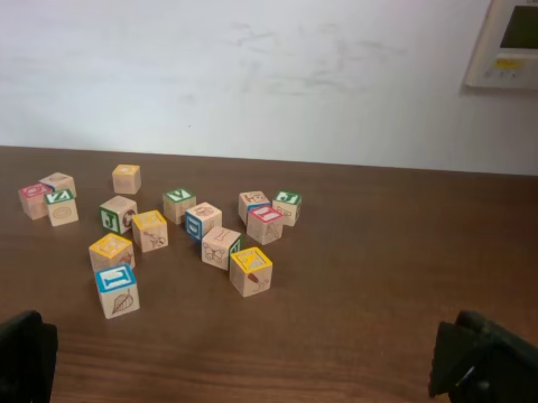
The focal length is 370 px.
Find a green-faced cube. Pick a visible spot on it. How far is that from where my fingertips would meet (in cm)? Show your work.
Where the fingertips would meet: at (225, 333), depth ≈ 9.5 cm
Green-faced cube: at (178, 199), depth ≈ 43.4 cm
Forward = object depth - fingertip depth = 43.4 - 9.5 = 33.9 cm
Right of the fingertips ≈ -5.7 cm
Down from the fingertips ≈ -3.6 cm
Distance = sqrt(forward^2 + right^2 + down^2) = sqrt(33.9^2 + (-5.7)^2 + (-3.6)^2) = 34.6 cm
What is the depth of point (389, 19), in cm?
50.9
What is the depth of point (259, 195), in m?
0.447
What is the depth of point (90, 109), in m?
0.596
